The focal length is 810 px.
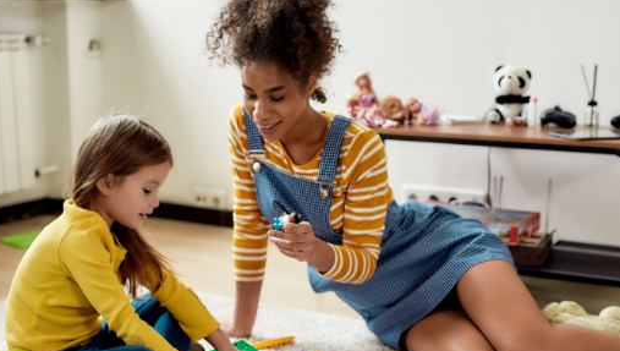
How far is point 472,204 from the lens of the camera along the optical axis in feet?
8.28

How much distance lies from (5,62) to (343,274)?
6.45ft

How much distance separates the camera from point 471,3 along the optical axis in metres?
2.60

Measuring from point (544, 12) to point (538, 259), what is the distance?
0.79m

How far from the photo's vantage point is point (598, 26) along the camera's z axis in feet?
7.98

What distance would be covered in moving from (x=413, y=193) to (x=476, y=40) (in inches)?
21.5

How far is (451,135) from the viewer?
2228 millimetres

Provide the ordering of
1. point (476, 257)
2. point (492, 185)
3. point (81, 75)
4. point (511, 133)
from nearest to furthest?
point (476, 257) → point (511, 133) → point (492, 185) → point (81, 75)

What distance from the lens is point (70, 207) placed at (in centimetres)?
144

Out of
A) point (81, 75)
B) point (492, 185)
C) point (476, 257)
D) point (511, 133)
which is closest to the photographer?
point (476, 257)

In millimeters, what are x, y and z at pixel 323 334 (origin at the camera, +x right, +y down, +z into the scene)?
(33, 386, 1945)

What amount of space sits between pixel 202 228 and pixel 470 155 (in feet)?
3.56

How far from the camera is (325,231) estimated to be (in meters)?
1.71

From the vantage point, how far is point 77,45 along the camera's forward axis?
3.21 metres

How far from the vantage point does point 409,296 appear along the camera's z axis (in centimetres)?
173

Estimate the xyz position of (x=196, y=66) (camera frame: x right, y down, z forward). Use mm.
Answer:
(-440, -420, 3126)

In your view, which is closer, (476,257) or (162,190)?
(476,257)

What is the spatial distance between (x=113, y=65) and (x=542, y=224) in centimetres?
183

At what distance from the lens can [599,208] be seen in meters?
2.50

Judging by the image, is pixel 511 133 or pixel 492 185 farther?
pixel 492 185

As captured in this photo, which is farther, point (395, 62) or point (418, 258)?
point (395, 62)

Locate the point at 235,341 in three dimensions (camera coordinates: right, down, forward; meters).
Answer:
(-0.17, 0.38, 1.80)

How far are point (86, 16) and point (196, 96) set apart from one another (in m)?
0.57
